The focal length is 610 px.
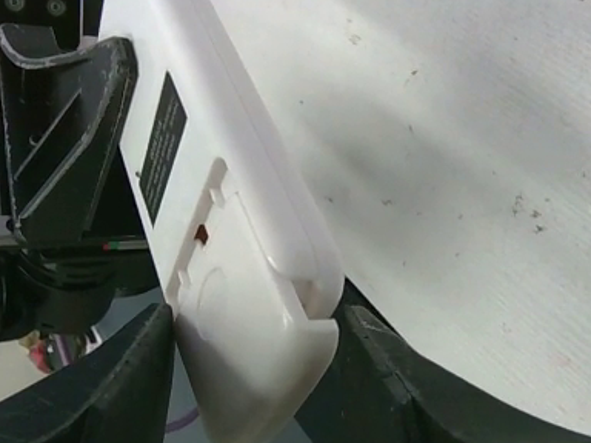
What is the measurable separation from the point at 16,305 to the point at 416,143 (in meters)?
0.24

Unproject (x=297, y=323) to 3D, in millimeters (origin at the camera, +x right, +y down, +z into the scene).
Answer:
(0, 19, 109)

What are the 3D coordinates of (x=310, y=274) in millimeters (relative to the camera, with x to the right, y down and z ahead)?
(3, 10, 113)

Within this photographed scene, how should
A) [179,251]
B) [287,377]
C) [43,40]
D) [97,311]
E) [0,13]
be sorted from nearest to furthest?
[287,377], [179,251], [43,40], [0,13], [97,311]

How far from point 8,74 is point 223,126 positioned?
146 millimetres

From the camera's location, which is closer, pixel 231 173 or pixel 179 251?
pixel 231 173

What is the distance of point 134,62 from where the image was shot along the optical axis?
160 millimetres

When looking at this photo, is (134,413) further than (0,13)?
No

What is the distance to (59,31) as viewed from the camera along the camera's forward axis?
28.2 centimetres

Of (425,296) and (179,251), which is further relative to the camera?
(425,296)

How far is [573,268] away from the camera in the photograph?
0.976 ft

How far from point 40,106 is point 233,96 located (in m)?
0.12

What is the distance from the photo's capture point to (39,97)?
0.22 metres

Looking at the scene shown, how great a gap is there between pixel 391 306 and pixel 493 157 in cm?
11.9

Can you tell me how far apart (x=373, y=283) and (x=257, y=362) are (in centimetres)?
29.1

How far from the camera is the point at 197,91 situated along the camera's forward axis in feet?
0.43

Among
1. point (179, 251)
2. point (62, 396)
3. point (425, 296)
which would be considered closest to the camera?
point (62, 396)

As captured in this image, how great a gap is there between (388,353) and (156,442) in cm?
5.0

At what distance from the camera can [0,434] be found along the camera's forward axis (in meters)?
0.07

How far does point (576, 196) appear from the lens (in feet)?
0.96

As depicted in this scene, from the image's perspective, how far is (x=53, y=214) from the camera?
199 millimetres

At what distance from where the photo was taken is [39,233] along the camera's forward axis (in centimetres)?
20.5

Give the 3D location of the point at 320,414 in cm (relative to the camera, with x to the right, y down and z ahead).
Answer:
(1.9, 14.7, 45.9)
